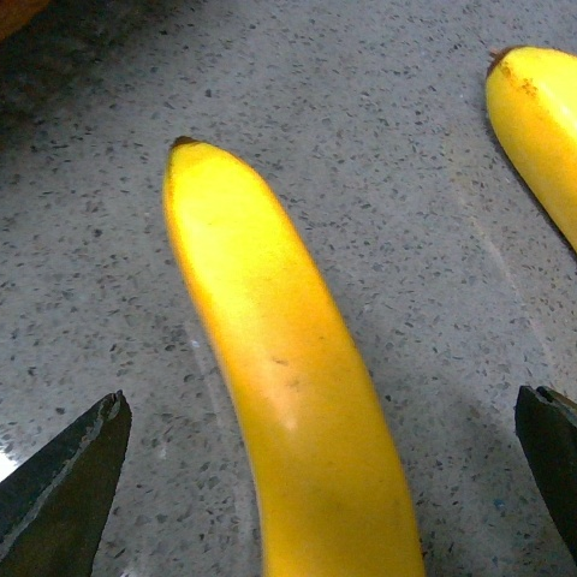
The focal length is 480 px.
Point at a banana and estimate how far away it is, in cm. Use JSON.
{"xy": [332, 487], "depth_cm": 9.8}
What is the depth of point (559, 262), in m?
0.17
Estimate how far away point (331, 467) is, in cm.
10.0
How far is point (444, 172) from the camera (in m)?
0.18
